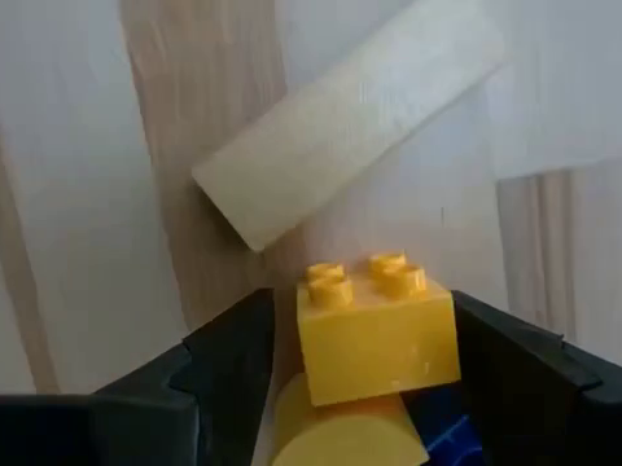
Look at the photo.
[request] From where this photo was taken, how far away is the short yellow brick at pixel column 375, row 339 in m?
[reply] 0.078 m
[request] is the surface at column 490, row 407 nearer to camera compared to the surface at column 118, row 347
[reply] Yep
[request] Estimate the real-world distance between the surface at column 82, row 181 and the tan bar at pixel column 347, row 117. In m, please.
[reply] 0.069 m
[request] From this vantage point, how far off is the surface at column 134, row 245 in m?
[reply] 0.111 m
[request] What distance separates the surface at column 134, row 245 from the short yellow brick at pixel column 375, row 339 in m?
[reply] 0.069 m
